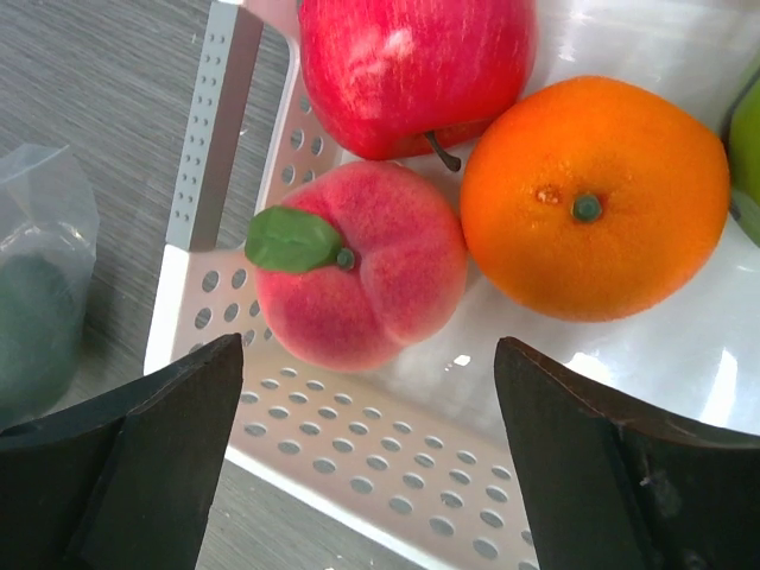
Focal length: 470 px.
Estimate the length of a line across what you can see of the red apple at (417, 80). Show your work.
True size ≈ 7.2 cm
Opposite edges: (304, 80), (527, 80)
Apparent size = 527 - 304 = 223 px
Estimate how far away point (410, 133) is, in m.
0.15
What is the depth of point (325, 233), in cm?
15.6
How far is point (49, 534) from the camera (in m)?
0.06
